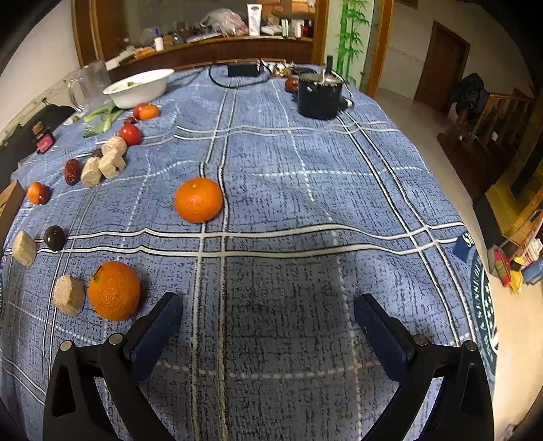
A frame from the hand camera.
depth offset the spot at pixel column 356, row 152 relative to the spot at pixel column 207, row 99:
-0.04 m
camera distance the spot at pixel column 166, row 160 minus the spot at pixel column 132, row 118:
-0.06 m
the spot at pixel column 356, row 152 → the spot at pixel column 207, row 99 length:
0.21 m
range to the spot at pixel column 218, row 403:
0.08 m
